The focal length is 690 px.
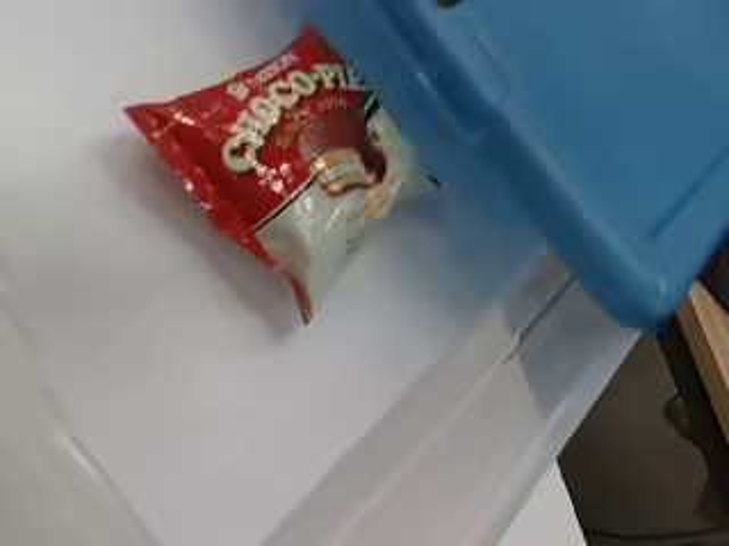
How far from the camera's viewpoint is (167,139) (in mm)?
230
